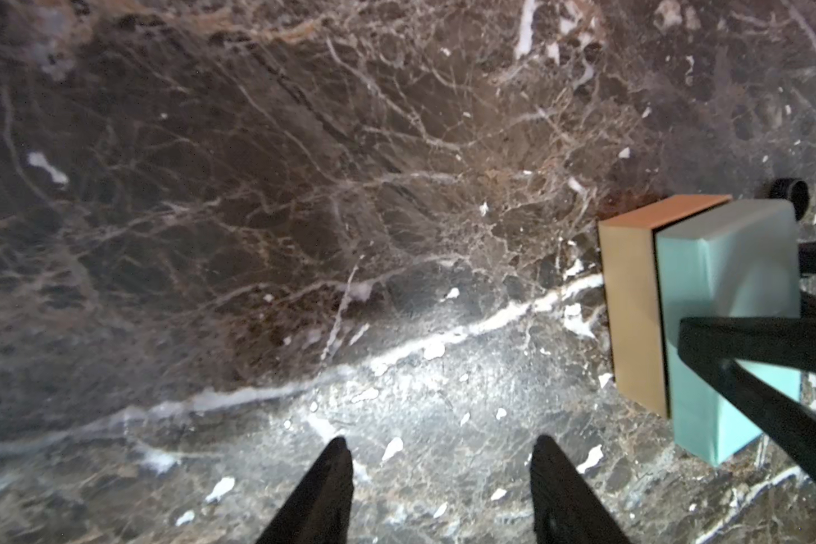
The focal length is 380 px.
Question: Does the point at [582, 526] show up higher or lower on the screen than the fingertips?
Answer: lower

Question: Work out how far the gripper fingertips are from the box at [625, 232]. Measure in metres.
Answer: 0.106

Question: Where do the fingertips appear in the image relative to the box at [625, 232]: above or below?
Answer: below

